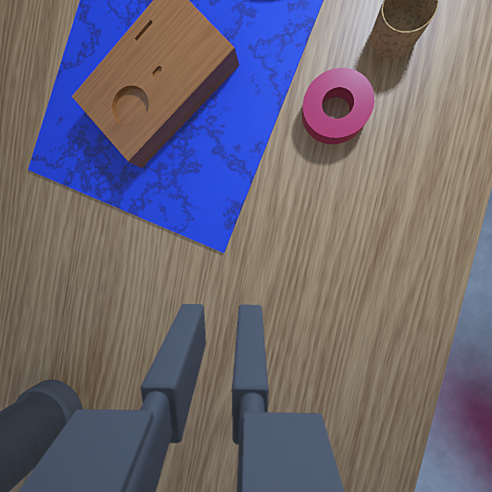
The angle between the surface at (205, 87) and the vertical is 1 deg.
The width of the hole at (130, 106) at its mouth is 5 cm.
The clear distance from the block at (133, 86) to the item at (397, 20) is 14 cm.
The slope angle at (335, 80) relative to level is 0 deg.
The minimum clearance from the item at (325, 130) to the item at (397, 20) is 4 cm.
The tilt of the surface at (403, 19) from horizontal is 0 deg.
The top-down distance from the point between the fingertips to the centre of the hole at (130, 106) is 24 cm.
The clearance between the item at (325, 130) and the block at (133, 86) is 9 cm.
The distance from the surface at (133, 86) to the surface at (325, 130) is 22 cm.
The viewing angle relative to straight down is 9 deg.
